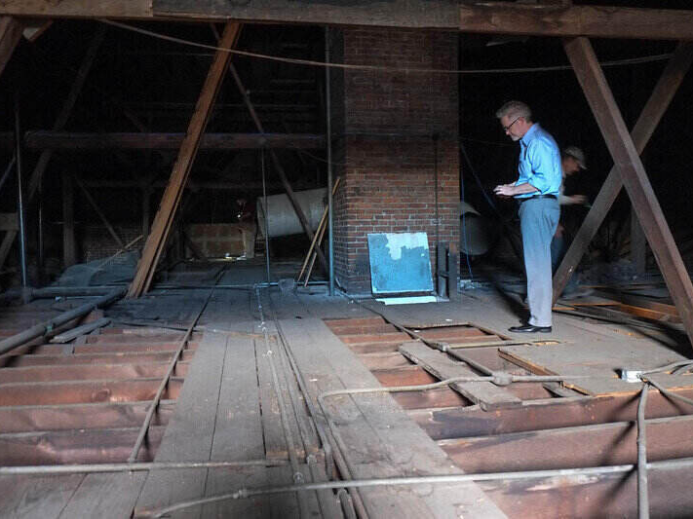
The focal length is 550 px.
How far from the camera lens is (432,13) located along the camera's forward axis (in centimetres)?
310

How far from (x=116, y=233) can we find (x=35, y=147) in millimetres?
5753

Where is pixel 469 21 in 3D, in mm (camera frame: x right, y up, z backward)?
(709, 1371, -3133)

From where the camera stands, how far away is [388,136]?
6181 mm

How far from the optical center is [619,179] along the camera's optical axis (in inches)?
148

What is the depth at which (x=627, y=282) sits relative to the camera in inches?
254

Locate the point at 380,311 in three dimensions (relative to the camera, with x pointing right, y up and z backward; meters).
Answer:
(0.30, -0.46, -4.81)

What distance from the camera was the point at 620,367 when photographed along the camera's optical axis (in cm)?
275

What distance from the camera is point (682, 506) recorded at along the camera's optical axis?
203 centimetres

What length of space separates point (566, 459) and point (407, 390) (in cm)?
69

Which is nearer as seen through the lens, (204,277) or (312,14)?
(312,14)

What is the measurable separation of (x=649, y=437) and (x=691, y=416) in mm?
216

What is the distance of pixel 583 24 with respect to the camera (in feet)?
10.4

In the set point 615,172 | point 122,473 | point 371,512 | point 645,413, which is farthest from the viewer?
point 615,172

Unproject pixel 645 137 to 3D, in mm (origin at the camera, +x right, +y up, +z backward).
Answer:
(1935, 788, -3494)

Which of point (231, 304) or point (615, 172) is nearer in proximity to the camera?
point (615, 172)

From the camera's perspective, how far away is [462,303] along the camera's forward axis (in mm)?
5213

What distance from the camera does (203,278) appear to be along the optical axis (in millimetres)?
8443

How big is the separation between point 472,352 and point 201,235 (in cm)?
1115

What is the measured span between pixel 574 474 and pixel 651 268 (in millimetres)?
8361

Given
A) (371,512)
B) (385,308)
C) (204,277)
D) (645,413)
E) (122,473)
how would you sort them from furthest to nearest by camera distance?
(204,277) → (385,308) → (645,413) → (122,473) → (371,512)

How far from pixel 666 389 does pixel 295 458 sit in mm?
1746
